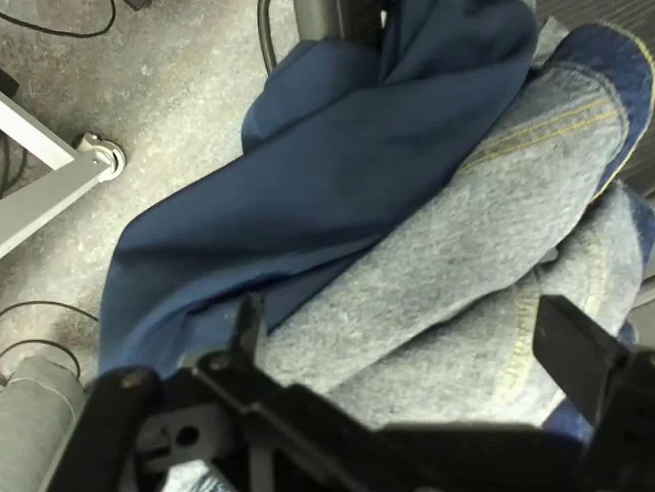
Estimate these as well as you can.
Assess if the floor at [170, 102] is at a larger distance from the camera than the spot at pixel [324, 428]. True or false?

true

Which is further off, the spot at pixel [3, 405] or the spot at pixel [91, 366]?

the spot at pixel [91, 366]

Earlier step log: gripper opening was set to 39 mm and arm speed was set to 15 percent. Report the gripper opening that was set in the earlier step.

The gripper opening was set to 39 mm.

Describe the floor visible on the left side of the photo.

It is a light grey-beige floor with a speckled, mottled look.

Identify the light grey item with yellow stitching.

It looks like a piece of denim clothing with its pale inner side showing.

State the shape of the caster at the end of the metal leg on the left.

Round, like a wheel

What's the camera's distance to the spot at pixel [524, 48]?

about 24.6 cm

